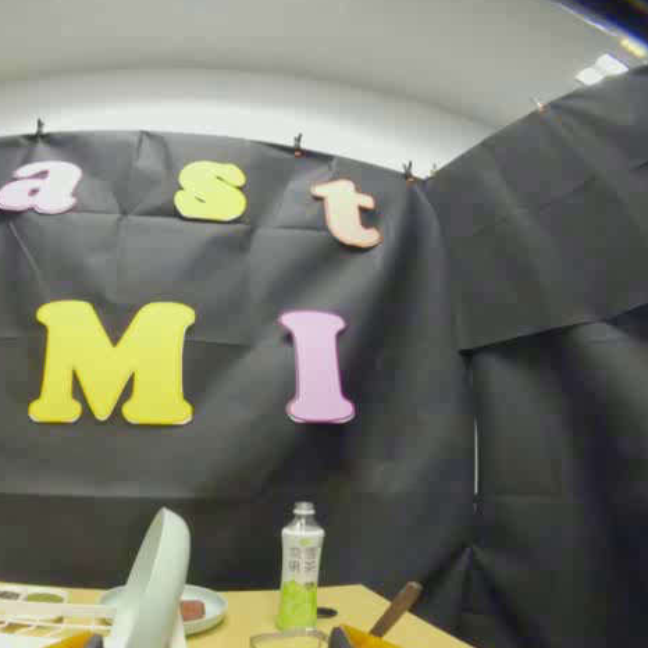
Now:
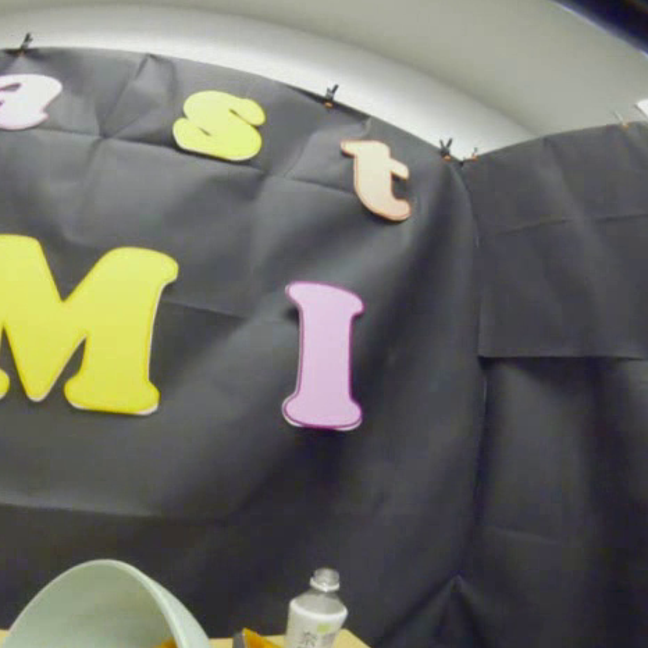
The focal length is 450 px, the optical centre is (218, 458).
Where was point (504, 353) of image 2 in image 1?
[478, 344]
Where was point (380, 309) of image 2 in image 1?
[362, 323]
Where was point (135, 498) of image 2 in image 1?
[183, 485]
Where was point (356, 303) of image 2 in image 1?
[339, 322]
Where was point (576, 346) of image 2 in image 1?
[534, 324]
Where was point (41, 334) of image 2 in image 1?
[100, 372]
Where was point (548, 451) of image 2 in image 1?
[528, 418]
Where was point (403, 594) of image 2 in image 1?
[423, 560]
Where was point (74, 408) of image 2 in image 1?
[131, 423]
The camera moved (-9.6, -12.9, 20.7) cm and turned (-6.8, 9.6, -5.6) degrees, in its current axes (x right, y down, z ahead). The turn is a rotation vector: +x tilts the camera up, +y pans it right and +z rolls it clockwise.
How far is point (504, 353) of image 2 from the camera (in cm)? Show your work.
Same point in image 1: (478, 344)
Lens distortion: too large to triangulate
Estimated depth ≈ 81.3 cm
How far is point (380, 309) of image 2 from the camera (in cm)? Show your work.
Same point in image 1: (362, 323)
Lens distortion: too large to triangulate
Estimated depth ≈ 79.2 cm
